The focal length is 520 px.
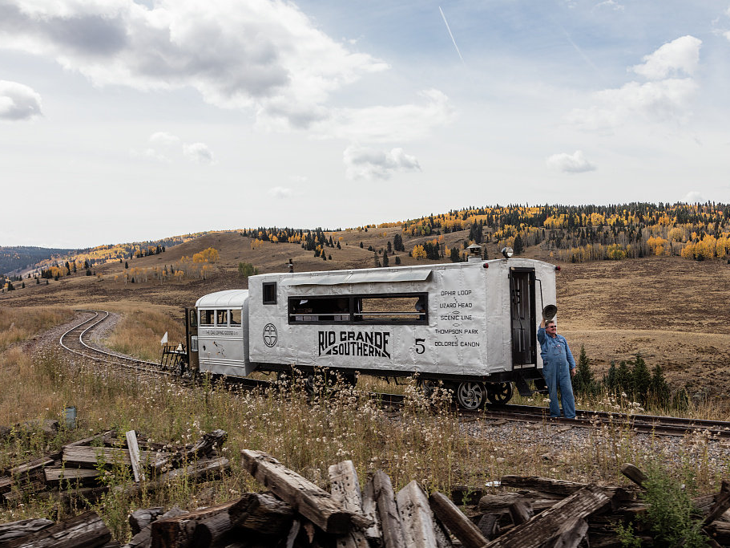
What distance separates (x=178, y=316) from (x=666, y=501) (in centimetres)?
5565

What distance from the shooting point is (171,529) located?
3677 millimetres

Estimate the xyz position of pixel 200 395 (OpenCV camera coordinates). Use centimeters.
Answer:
(-327, 244, 1041)

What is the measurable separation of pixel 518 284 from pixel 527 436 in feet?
13.2

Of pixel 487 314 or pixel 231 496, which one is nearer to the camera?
pixel 231 496

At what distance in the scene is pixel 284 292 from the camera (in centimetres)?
1405

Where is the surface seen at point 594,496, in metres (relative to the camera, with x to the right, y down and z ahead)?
(1.80, 1.74, 3.99)

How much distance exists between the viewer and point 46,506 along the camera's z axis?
5.95 m

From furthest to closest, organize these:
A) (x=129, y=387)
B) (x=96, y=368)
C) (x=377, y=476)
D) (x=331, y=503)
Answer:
(x=96, y=368) > (x=129, y=387) > (x=377, y=476) > (x=331, y=503)

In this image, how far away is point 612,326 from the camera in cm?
4965

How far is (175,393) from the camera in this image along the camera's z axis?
1060cm

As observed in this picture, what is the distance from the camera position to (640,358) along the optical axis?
19.5 m

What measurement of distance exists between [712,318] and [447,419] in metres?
59.6

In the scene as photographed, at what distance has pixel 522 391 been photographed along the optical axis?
11047 mm

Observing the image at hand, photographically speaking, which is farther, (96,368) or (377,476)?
(96,368)

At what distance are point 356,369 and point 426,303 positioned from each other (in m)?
2.61

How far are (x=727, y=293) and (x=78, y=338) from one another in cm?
7673

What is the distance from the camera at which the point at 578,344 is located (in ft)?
107

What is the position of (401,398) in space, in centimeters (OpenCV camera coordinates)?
(90, 302, 1250)

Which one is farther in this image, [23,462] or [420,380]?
[420,380]

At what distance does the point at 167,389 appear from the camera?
11339 millimetres

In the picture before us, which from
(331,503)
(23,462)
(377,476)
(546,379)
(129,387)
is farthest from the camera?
(129,387)

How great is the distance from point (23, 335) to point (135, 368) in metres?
17.1
